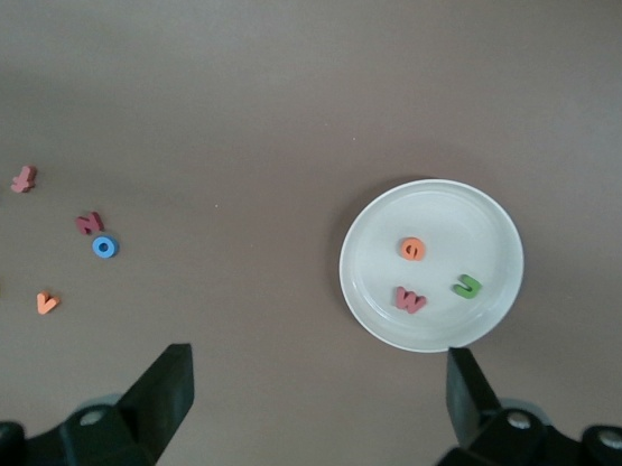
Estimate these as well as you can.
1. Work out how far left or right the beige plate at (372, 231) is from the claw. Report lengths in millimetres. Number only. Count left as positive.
-36
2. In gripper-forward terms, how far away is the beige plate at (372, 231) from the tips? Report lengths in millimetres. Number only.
315
